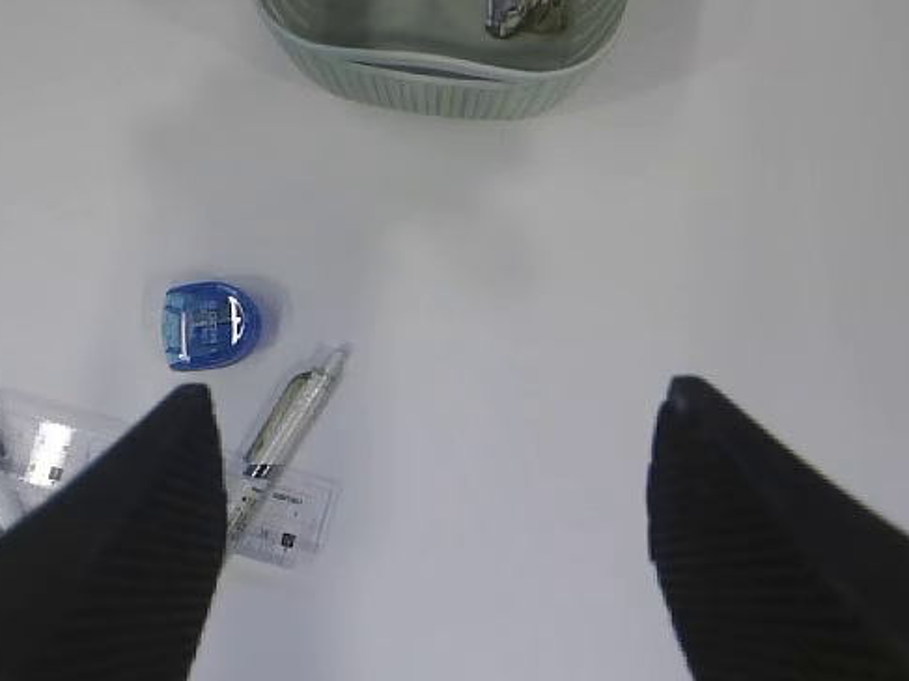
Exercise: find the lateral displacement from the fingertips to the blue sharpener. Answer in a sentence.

In the left-right direction, the blue sharpener is displaced from the claw by 3.6 inches left.

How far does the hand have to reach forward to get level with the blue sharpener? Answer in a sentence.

The blue sharpener lies ahead of the gripper tips, along the gripper axis, by 9.5 inches.

